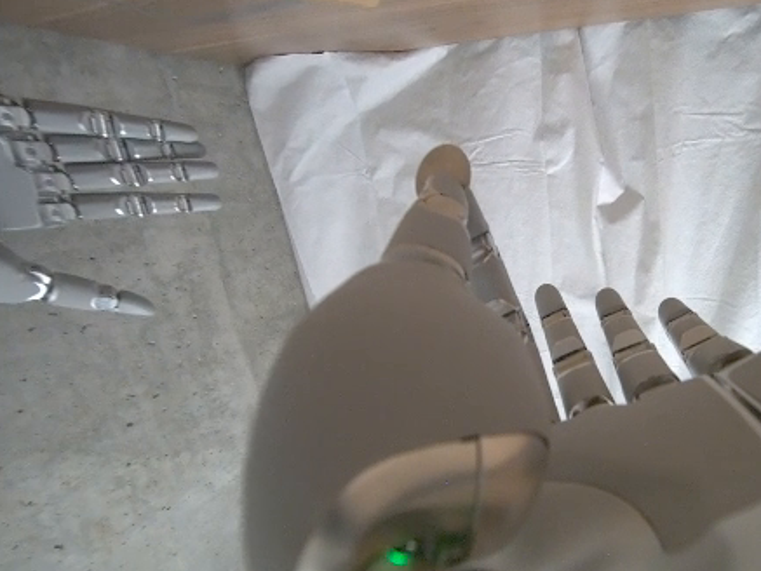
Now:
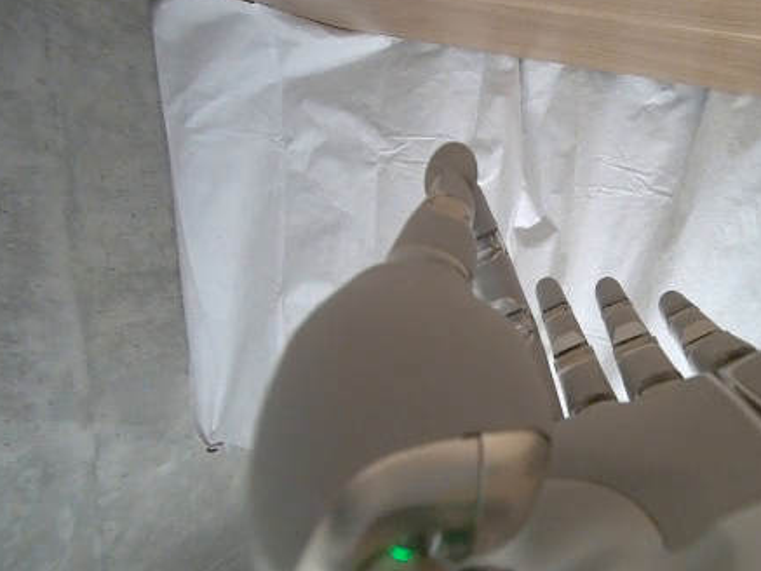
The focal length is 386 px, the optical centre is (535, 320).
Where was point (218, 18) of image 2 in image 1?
[297, 76]
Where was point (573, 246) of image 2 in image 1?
[663, 211]
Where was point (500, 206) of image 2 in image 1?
[578, 187]
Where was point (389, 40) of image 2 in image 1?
[445, 49]
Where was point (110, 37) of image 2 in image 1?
[221, 120]
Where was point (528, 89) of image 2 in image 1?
[591, 57]
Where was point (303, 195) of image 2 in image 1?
[395, 219]
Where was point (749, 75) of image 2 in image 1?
out of view
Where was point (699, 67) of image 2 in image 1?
out of view
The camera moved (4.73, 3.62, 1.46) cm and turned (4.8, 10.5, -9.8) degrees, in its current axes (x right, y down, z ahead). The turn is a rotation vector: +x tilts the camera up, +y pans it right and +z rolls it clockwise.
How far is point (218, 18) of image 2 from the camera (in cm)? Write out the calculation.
Same point in image 1: (297, 76)
Lens distortion: small, but non-square pixels can throw off triangulation
Depth by eye ~ 77.7 cm
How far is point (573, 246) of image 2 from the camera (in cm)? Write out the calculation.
Same point in image 1: (663, 211)
Lens distortion: small, but non-square pixels can throw off triangulation
Depth by eye ~ 72.1 cm
